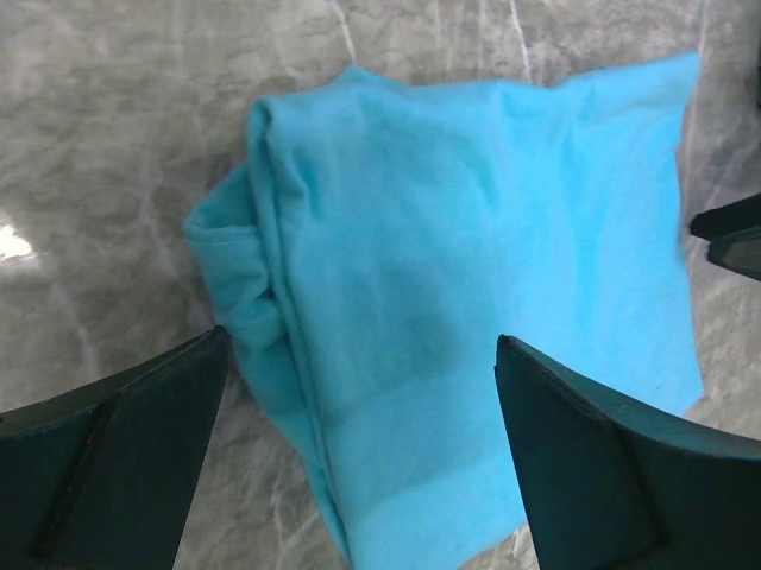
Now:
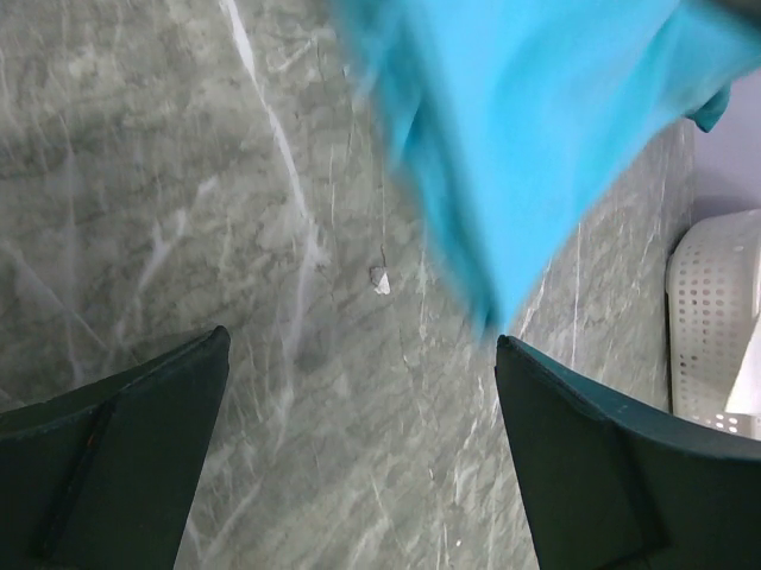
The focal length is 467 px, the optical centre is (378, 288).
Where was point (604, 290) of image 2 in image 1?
[712, 368]
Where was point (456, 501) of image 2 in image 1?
[513, 553]
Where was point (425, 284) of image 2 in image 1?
hidden
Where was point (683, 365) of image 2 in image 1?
out of view
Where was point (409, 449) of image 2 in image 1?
hidden
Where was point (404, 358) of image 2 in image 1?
hidden
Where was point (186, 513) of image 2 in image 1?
on the gripper
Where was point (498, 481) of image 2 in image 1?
hidden
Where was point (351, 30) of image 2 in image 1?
hidden
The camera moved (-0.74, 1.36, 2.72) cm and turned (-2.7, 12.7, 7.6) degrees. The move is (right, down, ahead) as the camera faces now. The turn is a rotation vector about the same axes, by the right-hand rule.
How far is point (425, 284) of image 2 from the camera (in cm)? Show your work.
In image 1: hidden, so can't triangulate
Depth by eye ≈ 22.6 cm
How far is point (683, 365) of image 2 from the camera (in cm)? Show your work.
In image 1: out of view, so can't triangulate
Depth by eye ≈ 53.6 cm
